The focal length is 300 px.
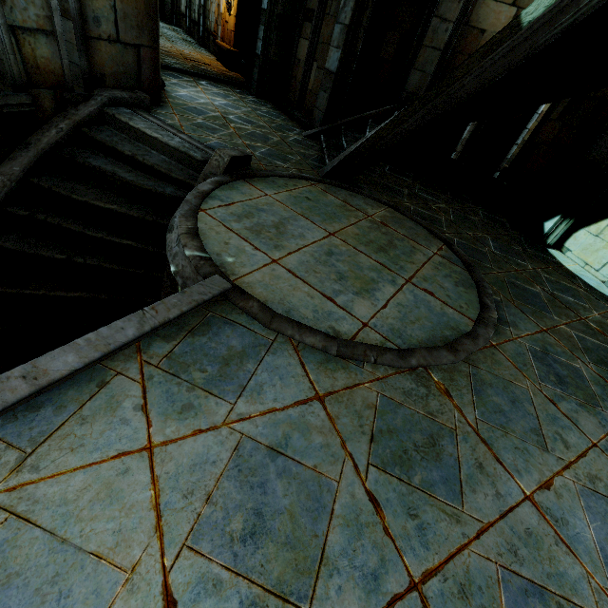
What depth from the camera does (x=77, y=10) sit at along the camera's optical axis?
12.5ft

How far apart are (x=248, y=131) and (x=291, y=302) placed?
183 inches

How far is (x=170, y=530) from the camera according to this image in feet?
4.05

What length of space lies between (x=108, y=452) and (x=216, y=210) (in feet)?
8.16

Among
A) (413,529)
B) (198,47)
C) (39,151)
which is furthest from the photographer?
(198,47)

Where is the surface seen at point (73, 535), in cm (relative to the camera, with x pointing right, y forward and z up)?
(-87, 115, -87)

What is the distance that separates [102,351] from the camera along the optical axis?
1.64 meters

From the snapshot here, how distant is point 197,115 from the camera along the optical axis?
5.57m

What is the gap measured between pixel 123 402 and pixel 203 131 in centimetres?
486

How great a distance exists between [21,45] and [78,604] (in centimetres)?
540

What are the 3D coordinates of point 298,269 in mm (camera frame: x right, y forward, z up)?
(-49, 2832, 323)

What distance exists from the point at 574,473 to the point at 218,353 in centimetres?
243

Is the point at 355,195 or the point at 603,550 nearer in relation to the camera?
the point at 603,550

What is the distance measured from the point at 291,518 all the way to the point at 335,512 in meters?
0.22

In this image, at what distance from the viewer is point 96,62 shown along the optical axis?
428 cm

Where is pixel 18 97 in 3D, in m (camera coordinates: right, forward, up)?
(-3.42, 3.64, 2.47)

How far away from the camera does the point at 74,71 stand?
4250 millimetres

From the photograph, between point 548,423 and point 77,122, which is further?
point 77,122

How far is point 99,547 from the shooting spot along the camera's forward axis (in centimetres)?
114

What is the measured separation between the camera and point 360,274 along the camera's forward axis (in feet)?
10.0

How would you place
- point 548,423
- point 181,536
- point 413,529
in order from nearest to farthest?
1. point 181,536
2. point 413,529
3. point 548,423

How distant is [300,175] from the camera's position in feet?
15.2

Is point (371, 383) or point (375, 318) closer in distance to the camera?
point (371, 383)
